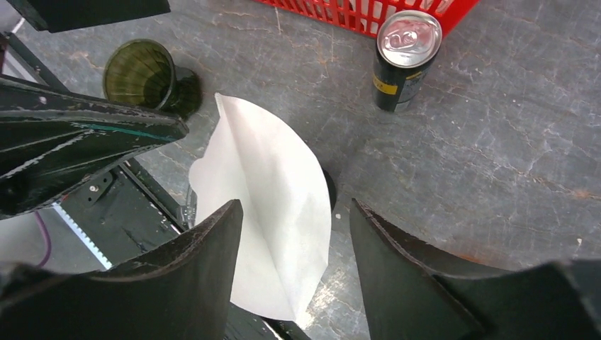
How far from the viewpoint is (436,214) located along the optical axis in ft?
1.29

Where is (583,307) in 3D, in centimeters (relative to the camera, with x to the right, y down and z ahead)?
(3.0, 1.4, 3.2)

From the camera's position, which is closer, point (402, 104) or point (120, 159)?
point (120, 159)

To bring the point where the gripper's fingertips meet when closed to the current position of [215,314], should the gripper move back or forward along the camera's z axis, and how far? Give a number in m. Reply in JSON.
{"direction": "back", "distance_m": 0.049}

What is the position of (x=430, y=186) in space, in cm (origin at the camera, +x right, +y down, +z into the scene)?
(17.1, 2.1, 39.6)

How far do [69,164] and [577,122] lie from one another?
50.2cm

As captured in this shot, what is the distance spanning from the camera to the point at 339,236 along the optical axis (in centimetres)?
41.4

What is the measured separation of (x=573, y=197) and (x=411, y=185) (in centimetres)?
18.8

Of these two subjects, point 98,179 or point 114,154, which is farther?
point 98,179

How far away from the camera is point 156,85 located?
1.472ft

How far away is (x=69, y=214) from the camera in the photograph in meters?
0.49

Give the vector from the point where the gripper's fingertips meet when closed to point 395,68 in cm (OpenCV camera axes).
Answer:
(8.8, -10.9, 12.3)

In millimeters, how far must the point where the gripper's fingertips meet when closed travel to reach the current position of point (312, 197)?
35

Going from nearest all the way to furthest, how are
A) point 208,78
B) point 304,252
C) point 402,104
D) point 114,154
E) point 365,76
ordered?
1. point 114,154
2. point 304,252
3. point 402,104
4. point 365,76
5. point 208,78

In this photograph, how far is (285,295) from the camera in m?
0.19

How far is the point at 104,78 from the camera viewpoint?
398 millimetres

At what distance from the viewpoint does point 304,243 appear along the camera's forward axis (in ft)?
0.62

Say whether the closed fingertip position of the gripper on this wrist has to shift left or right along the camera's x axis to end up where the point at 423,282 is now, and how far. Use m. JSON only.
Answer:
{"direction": "right", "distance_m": 0.028}

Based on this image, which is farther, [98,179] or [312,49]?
[98,179]

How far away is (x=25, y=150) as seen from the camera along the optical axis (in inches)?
4.46

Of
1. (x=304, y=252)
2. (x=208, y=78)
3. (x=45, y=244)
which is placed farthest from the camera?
(x=45, y=244)

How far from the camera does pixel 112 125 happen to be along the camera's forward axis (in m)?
0.12

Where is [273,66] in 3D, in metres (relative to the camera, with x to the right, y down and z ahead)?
(-0.038, -0.152, 0.444)

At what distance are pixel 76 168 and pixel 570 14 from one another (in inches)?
21.07

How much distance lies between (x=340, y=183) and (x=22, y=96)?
0.35 meters

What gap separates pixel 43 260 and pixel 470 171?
665 millimetres

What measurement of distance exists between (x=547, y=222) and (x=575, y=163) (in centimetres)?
7.9
